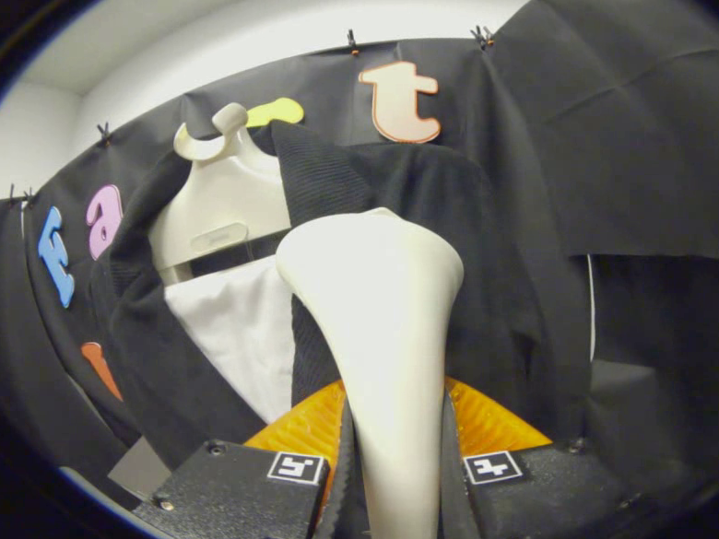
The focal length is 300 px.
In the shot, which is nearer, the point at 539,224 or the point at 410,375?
the point at 410,375

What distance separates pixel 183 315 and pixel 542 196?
0.72m

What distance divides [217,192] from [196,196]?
0.067 ft

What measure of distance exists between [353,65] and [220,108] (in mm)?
366

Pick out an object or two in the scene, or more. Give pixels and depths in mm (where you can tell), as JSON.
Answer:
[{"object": "dark jacket", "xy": [467, 247]}, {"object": "steamer", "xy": [380, 330], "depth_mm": 113}, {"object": "hanger", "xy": [218, 192]}]

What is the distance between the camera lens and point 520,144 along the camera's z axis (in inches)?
23.17

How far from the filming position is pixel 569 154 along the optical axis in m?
0.46

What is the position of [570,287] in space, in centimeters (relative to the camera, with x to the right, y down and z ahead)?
(50.3, 5.4, 58.5)

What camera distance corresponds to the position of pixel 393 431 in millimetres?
93

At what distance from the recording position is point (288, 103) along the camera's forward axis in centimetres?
59.0

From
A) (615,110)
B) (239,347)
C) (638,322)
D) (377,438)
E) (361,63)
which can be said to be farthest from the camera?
(361,63)

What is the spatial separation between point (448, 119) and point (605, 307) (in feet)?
2.26

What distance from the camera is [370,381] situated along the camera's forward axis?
10.6cm

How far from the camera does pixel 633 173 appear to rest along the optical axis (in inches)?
12.70

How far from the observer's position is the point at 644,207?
325 mm

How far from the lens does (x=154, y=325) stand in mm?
185

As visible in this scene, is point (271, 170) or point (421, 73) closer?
point (271, 170)

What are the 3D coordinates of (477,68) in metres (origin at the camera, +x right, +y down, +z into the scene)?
(0.304, -0.647, 0.591)
